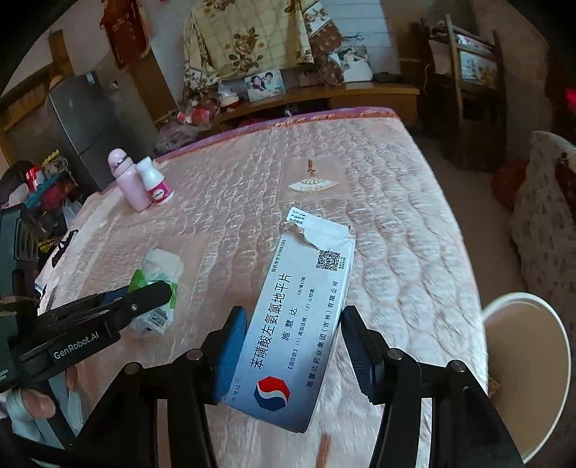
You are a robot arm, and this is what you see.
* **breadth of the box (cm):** 4.3
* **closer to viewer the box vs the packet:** box
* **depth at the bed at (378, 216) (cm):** 23.4
